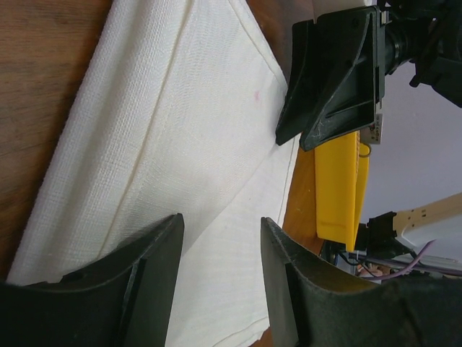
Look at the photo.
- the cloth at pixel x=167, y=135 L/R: left
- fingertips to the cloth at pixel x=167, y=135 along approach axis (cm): 2.7
